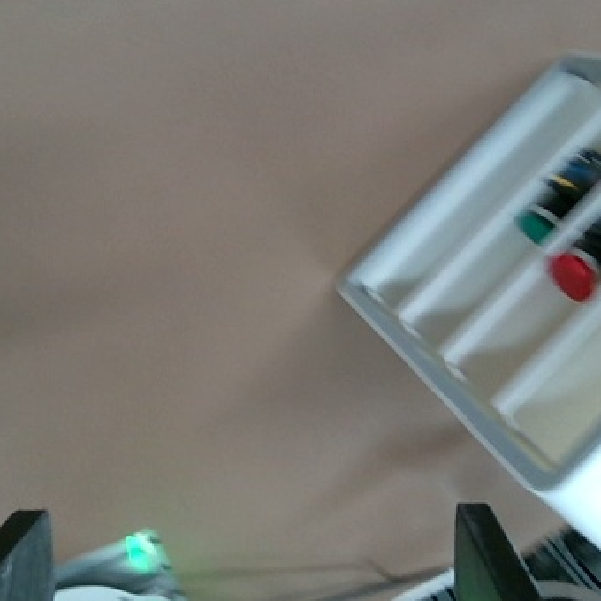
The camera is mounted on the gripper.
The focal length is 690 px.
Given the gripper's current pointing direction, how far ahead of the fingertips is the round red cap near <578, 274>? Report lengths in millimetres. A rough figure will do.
283 mm
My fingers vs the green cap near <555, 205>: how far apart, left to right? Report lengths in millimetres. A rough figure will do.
197 mm right
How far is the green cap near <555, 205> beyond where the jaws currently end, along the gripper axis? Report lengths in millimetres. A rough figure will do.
346 mm
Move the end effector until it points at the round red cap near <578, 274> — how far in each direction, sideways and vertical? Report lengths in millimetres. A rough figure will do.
190 mm right / 31 mm up
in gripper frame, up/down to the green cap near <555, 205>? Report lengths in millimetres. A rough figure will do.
75 mm up
